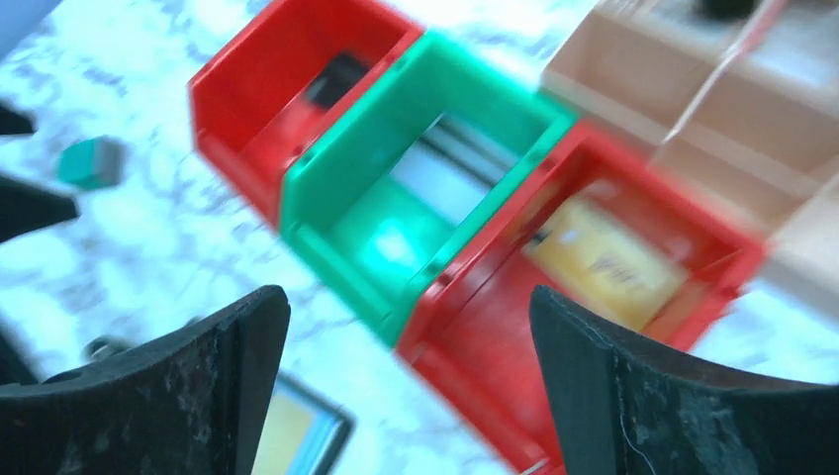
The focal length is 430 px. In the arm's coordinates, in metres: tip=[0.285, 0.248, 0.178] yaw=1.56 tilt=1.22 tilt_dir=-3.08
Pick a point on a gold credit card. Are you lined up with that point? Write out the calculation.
Gold credit card: at (618, 274)
Spot straight below the gripper: (461, 342)
Error right in the picture: about 0.109 m
Error up in the picture: about 0.040 m
Picture right, in the arm's axes = (cos(yaw), sin(yaw)) = (cos(1.56), sin(1.56)) = (0.011, 1.000)
Picture up, in the arm's axes = (-sin(yaw), cos(yaw)) = (-1.000, 0.011)
Move = error right * picture right + error up * picture up = 0.109 * (0.011, 1.000) + 0.040 * (-1.000, 0.011) = (-0.039, 0.109) m
Goal = tip + move = (0.285, 0.248) + (-0.039, 0.109) = (0.246, 0.357) m
Distance to move = sqrt((-0.039)^2 + 0.109^2) = 0.116 m
Lined up (within 0.02 m)? 0.116 >= 0.02, so no
